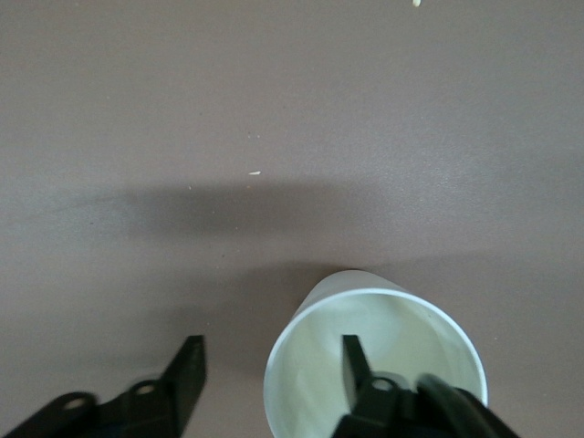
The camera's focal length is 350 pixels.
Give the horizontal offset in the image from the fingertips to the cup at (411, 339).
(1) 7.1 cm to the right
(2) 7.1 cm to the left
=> 1
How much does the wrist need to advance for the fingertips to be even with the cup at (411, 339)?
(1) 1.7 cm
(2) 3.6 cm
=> 1
